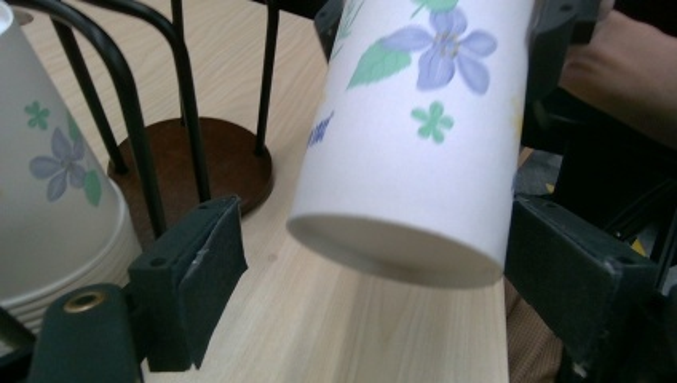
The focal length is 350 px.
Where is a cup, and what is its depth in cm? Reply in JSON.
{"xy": [403, 203], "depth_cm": 6.7}
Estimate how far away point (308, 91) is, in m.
0.36
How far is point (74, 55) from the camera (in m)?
0.17
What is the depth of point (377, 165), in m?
0.07
